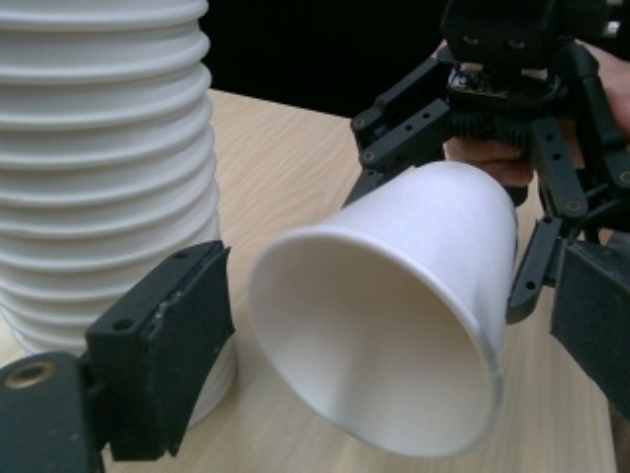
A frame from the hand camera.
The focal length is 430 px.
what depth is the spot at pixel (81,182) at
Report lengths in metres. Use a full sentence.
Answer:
The spot at pixel (81,182) appears at a camera distance of 0.13m.
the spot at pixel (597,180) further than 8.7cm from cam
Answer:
yes
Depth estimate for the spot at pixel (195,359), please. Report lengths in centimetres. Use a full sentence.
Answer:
From where the picture was taken, the spot at pixel (195,359) is about 8cm away.
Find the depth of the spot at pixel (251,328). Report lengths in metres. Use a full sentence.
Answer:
The estimated depth of the spot at pixel (251,328) from the camera is 0.27m.
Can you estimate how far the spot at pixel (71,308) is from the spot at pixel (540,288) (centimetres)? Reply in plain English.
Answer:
Straight-line distance, the spot at pixel (540,288) to the spot at pixel (71,308): 16cm.
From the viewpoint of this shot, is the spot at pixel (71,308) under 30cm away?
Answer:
yes
